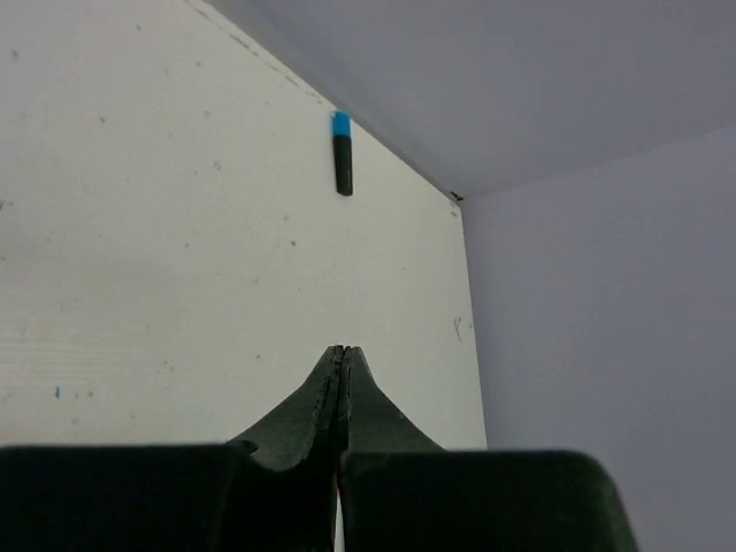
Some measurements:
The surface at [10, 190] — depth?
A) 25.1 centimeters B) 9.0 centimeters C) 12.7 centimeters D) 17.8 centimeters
A
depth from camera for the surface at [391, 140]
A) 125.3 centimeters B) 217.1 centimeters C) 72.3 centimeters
C
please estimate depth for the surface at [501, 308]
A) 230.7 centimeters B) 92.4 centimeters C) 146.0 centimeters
B
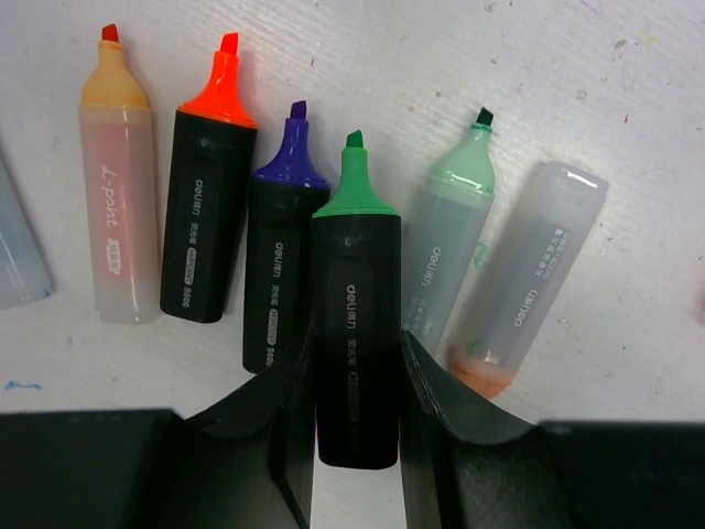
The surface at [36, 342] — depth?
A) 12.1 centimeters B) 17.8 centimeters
B
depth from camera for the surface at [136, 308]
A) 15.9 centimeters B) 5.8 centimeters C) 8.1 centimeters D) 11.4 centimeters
A
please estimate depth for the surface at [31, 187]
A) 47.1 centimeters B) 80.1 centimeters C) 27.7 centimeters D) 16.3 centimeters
D
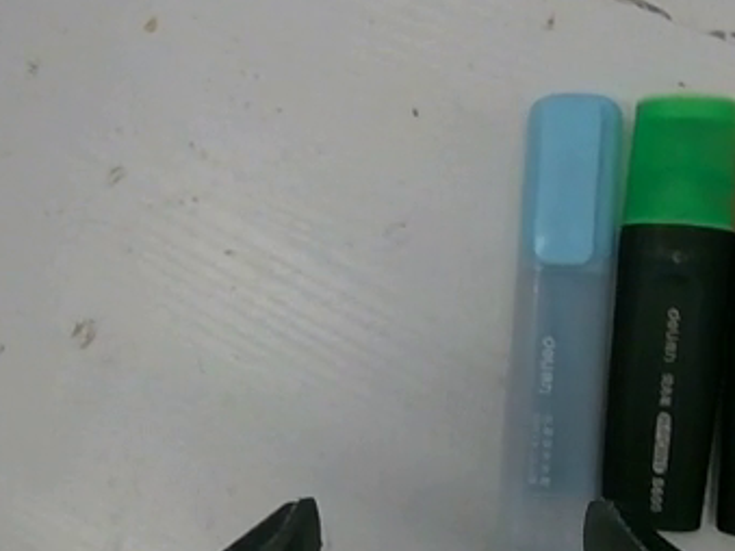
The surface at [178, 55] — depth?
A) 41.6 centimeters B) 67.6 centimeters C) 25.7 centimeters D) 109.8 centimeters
C
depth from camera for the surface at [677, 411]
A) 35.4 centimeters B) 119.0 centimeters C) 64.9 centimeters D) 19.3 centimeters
D
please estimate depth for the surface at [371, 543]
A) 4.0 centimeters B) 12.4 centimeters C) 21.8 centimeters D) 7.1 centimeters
C
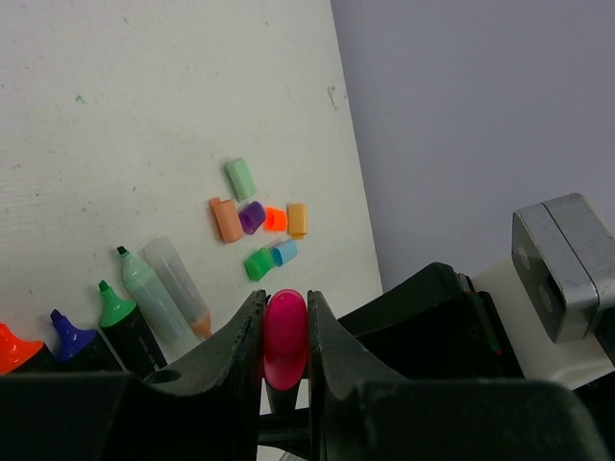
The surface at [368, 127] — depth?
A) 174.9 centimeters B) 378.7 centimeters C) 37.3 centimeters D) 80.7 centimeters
D
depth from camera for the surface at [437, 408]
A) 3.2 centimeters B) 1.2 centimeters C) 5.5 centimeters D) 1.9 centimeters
A
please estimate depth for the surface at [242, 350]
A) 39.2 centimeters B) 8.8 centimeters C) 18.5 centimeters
B
